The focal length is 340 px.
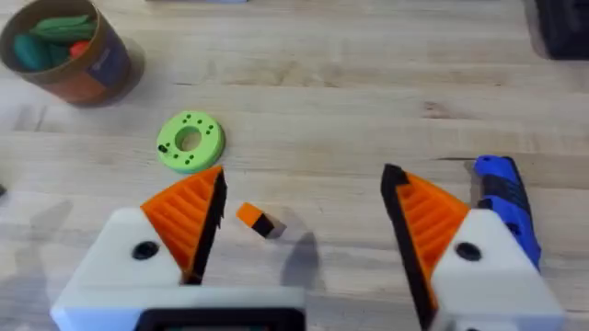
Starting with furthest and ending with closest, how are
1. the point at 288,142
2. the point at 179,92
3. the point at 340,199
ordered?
the point at 179,92, the point at 288,142, the point at 340,199

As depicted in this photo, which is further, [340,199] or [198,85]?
[198,85]

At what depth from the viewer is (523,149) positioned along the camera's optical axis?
0.431m

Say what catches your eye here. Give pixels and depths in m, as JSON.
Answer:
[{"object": "blue screwdriver", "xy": [506, 207], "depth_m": 0.371}]

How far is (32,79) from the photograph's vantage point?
0.428 m

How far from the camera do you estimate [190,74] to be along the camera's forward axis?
1.701 feet

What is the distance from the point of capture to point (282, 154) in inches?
17.97

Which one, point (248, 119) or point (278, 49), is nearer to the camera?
point (248, 119)

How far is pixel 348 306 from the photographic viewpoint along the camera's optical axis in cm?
38.2

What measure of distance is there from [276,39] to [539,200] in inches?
16.62

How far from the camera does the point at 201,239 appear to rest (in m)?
0.163

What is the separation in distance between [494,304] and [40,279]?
20.03 inches

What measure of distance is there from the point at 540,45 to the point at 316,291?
18.40 inches

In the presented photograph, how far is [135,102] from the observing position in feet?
1.665

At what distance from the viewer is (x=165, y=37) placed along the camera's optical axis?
550mm

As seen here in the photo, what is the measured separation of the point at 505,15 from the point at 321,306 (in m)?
0.499

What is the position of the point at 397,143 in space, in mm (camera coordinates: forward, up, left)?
(448, 22, -131)

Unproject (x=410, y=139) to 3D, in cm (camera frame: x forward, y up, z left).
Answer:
(44.9, 2.8, -15.0)
